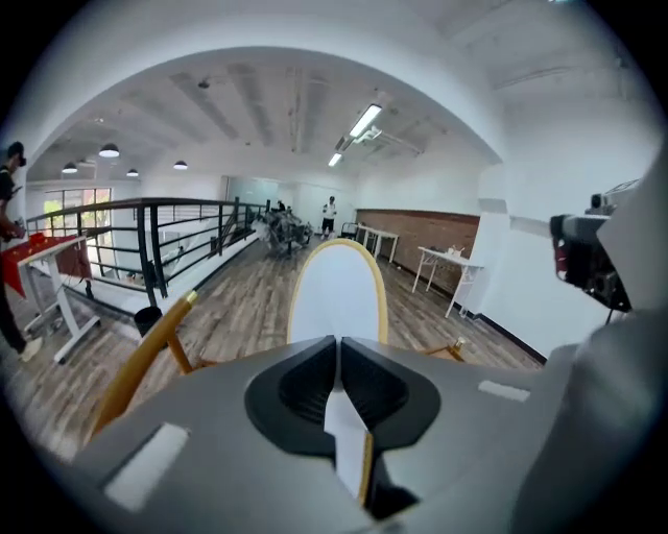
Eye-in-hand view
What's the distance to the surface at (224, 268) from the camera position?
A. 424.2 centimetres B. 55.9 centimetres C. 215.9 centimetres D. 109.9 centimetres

C.

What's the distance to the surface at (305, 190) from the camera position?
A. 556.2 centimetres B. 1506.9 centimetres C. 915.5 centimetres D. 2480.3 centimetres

A.

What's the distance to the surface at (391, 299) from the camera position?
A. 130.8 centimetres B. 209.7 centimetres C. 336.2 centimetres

B.

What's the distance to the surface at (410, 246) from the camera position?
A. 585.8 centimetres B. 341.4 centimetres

B.

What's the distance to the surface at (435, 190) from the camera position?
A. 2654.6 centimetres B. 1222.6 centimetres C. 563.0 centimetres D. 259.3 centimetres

D.

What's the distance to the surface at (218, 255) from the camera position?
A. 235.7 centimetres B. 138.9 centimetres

A.

